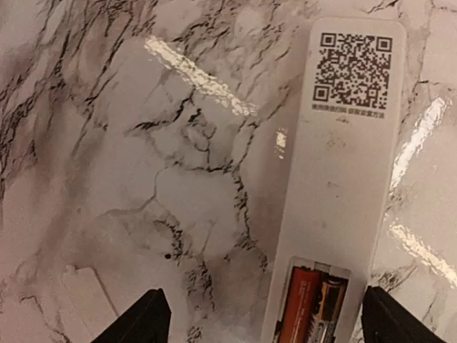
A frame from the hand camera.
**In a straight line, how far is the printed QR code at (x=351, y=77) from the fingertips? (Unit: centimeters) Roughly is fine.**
8 cm

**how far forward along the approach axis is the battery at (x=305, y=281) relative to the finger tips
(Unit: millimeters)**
14 mm

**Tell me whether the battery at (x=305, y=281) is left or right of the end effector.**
Right

